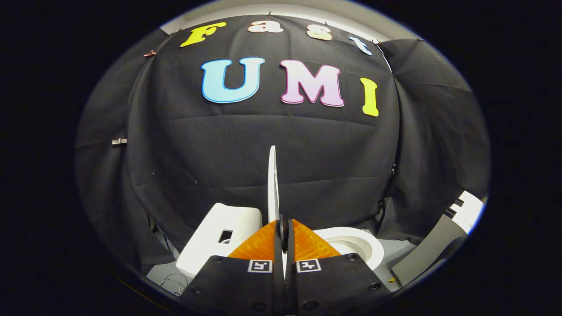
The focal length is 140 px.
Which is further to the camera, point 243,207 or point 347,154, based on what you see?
point 347,154

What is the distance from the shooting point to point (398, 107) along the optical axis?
77.5 cm

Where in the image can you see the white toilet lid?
[272,184]

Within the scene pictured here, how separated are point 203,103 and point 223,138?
23.1cm

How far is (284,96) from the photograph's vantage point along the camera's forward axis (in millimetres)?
641

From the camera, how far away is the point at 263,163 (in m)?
0.689

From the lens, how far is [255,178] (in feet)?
2.279

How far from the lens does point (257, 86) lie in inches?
23.45

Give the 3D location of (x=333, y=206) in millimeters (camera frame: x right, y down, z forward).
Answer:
(315, 321, 859)

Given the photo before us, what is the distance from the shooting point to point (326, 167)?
777mm

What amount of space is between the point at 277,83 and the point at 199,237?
79.0 cm

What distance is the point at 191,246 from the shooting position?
0.253 m

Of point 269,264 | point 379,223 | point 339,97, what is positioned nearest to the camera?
point 269,264

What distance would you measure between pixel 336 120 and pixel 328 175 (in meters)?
0.361

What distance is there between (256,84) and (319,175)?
641mm

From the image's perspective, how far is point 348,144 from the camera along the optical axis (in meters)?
0.779

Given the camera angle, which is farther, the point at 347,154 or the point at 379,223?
the point at 379,223

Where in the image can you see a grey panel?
(433, 250)

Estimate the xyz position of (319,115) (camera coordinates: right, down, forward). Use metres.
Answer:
(0.181, -0.293, 0.703)
